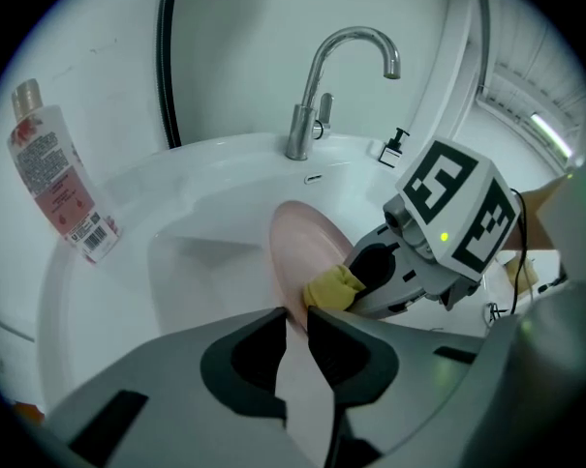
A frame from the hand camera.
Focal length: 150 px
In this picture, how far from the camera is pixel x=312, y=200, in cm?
32.2 centimetres, roughly.
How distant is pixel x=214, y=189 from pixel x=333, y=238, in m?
I'd say 0.185 metres.
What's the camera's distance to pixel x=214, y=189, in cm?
It's about 19.4 centimetres away.
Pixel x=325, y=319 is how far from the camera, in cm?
I'd say 8.5 centimetres.
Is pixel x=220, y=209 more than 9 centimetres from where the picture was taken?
Yes.
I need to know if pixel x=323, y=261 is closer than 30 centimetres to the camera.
Yes.
